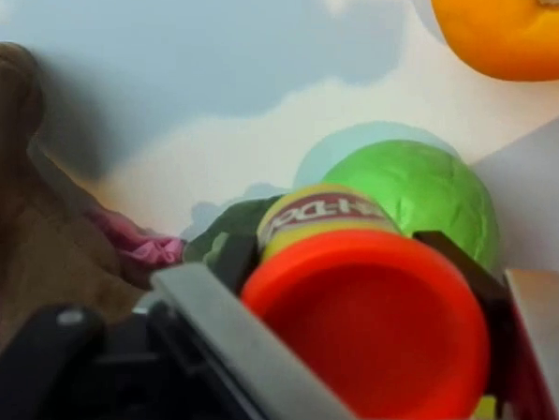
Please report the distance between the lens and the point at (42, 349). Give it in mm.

Approx. 100mm.

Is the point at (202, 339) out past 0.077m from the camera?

Yes.

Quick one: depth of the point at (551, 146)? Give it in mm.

Approx. 322mm.

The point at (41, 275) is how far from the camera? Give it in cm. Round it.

Approx. 29cm.

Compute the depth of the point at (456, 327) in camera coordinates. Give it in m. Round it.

Approx. 0.13m.

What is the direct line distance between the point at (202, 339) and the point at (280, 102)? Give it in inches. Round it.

Approx. 9in.

